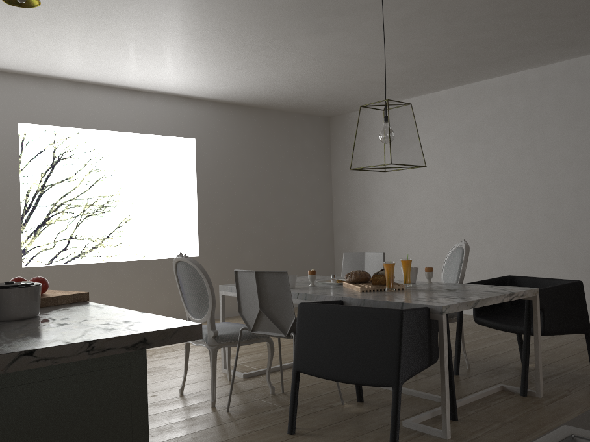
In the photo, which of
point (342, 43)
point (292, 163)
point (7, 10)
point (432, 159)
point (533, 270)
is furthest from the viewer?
point (292, 163)

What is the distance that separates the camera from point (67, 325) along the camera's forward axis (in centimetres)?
140

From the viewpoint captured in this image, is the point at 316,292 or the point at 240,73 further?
the point at 240,73

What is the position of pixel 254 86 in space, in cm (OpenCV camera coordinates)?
(-40, -134, 573)

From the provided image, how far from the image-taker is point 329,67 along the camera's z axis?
16.8 feet

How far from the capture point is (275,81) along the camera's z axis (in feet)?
18.2

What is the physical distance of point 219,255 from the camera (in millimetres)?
6302

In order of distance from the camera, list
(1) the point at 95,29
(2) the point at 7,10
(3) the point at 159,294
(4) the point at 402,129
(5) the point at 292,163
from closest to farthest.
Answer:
(4) the point at 402,129, (2) the point at 7,10, (1) the point at 95,29, (3) the point at 159,294, (5) the point at 292,163

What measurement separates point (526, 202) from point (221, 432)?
3923 millimetres

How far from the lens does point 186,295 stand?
3281 millimetres

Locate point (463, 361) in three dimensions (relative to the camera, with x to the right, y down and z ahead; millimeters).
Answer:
(1153, 959, 3926)

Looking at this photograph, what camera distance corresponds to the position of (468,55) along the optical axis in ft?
16.1

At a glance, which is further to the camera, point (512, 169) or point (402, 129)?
point (512, 169)

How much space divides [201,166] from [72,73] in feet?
5.33

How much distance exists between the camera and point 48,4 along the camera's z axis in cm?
357

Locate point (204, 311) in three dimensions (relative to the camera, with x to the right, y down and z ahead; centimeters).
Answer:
(-50, 50, 319)

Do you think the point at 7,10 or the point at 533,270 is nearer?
the point at 7,10

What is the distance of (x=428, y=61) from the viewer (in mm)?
5059

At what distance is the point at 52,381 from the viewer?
1.24 meters

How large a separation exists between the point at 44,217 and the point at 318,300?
11.5 ft

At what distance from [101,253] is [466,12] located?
13.4ft

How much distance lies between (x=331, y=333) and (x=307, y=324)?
0.47 ft

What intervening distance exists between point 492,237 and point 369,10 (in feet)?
9.45
